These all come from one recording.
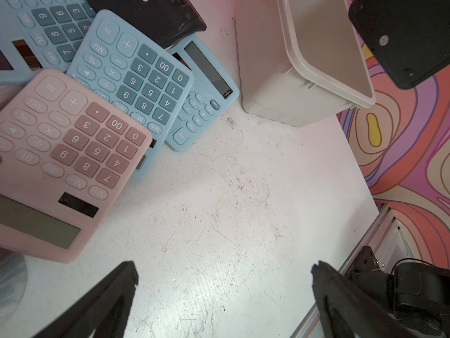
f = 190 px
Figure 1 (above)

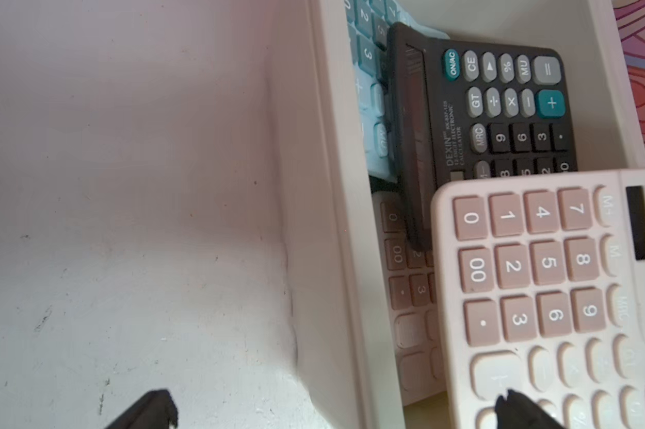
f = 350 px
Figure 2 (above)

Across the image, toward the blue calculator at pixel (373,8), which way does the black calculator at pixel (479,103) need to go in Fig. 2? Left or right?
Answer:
left
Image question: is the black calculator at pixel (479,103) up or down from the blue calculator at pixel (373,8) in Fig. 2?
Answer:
down
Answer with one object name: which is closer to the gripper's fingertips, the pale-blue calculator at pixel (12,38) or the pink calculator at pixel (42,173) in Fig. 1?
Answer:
the pink calculator
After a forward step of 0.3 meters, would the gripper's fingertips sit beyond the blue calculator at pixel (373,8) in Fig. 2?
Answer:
yes
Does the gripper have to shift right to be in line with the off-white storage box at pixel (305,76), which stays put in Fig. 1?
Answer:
yes
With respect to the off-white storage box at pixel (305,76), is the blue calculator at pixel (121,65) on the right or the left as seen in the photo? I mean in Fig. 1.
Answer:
left
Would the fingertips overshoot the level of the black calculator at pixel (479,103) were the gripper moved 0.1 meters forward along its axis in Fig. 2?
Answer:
no
